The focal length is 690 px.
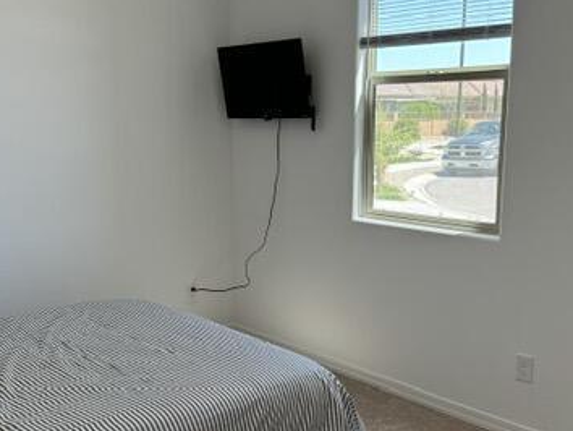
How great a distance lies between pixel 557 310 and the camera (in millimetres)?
2910

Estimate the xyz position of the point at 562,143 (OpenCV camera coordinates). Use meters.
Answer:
(1.11, -0.29, 2.82)

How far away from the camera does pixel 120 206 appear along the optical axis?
3890 millimetres

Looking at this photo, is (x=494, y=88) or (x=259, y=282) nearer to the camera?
(x=494, y=88)

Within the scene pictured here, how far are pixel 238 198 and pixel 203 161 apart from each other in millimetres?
330

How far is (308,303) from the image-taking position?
13.0ft

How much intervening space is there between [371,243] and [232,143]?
1.23 m

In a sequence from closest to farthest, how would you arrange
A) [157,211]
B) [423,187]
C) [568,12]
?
[568,12], [423,187], [157,211]

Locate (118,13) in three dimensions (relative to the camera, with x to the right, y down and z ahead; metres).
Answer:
(-0.92, -1.10, 3.76)

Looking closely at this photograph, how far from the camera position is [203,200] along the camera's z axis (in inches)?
167

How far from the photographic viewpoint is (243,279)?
4376 millimetres

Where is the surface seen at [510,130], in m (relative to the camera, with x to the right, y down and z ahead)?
(0.96, -0.36, 2.97)

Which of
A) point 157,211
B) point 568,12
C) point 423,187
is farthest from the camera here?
point 157,211

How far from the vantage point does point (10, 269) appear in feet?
11.5

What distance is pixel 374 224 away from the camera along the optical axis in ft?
11.7

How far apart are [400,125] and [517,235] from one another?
2.73 feet

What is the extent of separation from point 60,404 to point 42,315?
1.03 meters

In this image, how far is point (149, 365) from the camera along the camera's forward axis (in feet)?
8.00

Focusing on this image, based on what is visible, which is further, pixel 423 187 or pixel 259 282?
pixel 259 282

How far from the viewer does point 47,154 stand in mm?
3577

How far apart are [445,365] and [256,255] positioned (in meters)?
1.41

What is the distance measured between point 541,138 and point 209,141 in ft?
6.72

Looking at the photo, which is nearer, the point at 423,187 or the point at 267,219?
the point at 423,187
